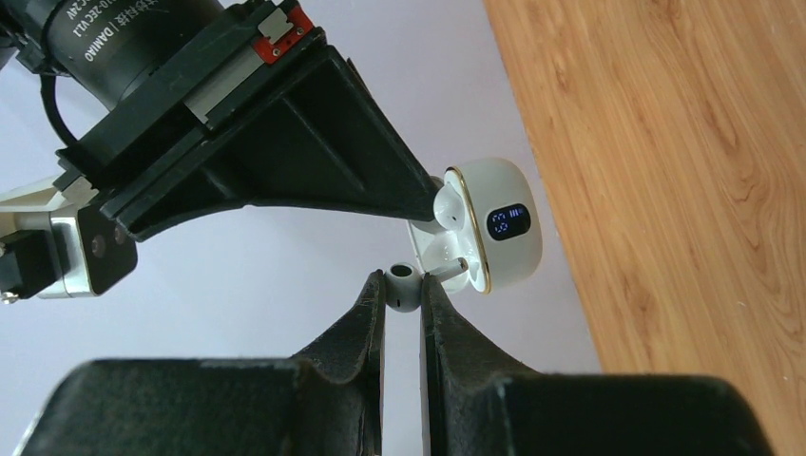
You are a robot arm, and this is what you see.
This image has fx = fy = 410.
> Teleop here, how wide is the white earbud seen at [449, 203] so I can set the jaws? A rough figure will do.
13 millimetres
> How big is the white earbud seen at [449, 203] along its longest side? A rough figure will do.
18 millimetres
